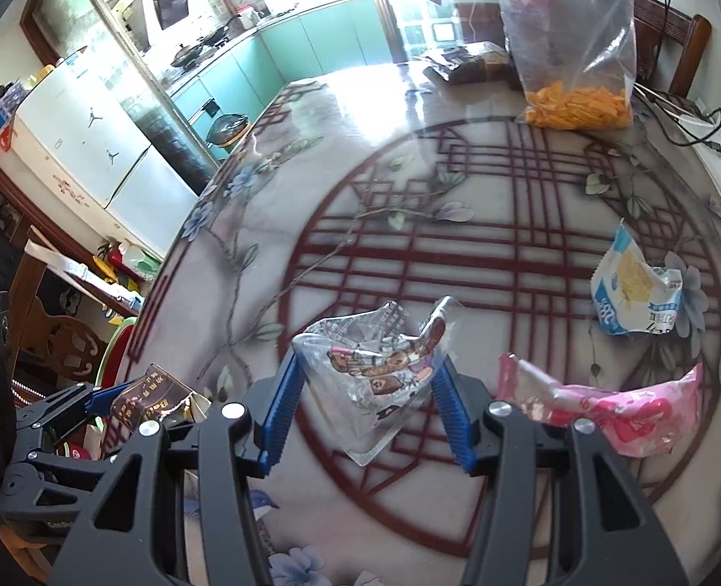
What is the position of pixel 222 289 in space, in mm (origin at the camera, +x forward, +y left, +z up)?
(293, 146, 3)

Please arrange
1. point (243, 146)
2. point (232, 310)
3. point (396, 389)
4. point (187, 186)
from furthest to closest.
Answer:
point (187, 186) → point (243, 146) → point (232, 310) → point (396, 389)

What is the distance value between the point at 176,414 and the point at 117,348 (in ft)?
1.816

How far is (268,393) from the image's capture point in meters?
0.088

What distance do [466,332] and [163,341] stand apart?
0.318 m

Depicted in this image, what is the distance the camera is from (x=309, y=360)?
0.354ft

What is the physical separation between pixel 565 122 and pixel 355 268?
29.0 cm

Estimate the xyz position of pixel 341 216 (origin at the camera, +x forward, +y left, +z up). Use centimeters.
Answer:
(28.4, 1.8, 7.4)

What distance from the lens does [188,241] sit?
0.358 metres

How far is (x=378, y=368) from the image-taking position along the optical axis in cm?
10.3

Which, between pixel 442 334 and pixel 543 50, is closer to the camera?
pixel 442 334

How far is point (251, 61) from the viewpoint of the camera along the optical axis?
1816mm

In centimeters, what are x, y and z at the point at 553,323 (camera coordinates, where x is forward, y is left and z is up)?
(17.9, -13.6, -2.3)

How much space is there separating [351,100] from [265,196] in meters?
0.217

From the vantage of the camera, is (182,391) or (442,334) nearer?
(442,334)

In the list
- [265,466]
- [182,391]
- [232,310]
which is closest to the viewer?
[265,466]

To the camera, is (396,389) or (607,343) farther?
(607,343)

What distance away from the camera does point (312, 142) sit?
36.7cm

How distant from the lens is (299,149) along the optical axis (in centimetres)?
37.0

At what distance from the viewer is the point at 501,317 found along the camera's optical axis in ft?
0.640

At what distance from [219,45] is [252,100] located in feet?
2.118

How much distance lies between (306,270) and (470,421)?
0.216m

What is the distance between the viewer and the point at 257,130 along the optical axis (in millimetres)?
450
